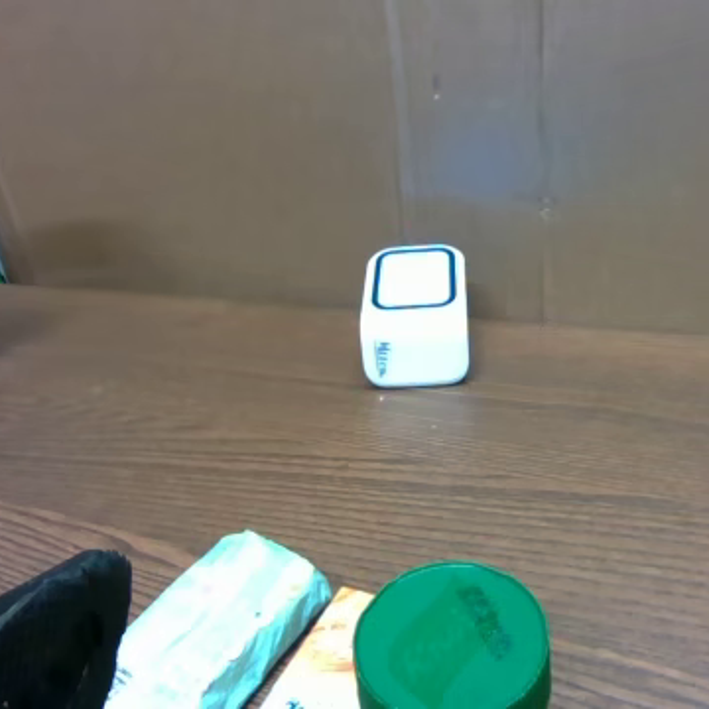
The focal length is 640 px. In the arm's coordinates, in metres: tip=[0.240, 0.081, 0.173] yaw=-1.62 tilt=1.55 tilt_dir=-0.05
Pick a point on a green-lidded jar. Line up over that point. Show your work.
Green-lidded jar: at (453, 621)
Going straight down, the gripper lands: below the image
Offset right in the image ≈ -0.002 m
Offset up in the image ≈ 0.084 m
Image right, in the arm's axes = (cos(yaw), sin(yaw)) = (cos(-1.62), sin(-1.62)) = (-0.049, -0.999)
Image up, in the arm's axes = (-sin(yaw), cos(yaw)) = (0.999, -0.049)
Move = offset right * image right + offset up * image up = -0.002 * (-0.049, -0.999) + 0.084 * (0.999, -0.049) = (0.084, -0.002) m
New position = tip + move = (0.240, 0.081) + (0.084, -0.002) = (0.324, 0.079) m
Length of the move = sqrt(0.084^2 + (-0.002)^2) = 0.084 m
Lined up already (within 0.02 m)? 0.084 >= 0.02, so no
